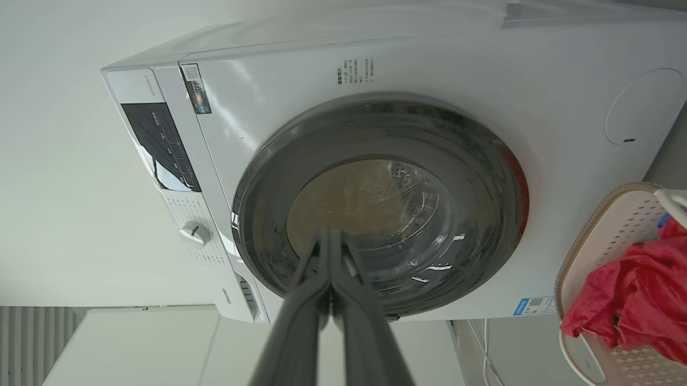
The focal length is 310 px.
Tip to tip, the dark control panel at (160, 150) measures about 6 in.
Between the dark control panel at (160, 150) and the knob at (196, 232), the one that lies farther from the camera is the knob.
The dark control panel at (160, 150) and the knob at (196, 232) sit about 6 in from each other.
